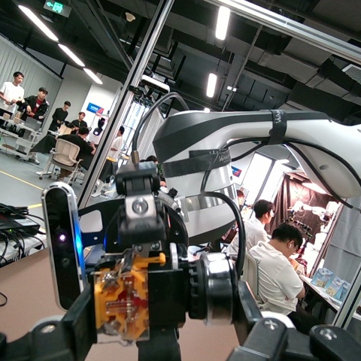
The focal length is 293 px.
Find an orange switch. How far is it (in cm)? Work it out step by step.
Pixel: (121, 301)
Edges: (113, 335), (133, 250)
Span in pixels = √((133 - 113)² + (335 - 250)²) = 87 px
Physical span ≈ 3.6 cm
Distance = focal length × physical span / span in pixels = 293 × 3.6 / 87 = 12.1 cm
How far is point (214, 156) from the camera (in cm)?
36.4
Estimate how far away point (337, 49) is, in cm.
117.3
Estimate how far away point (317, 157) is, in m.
0.412
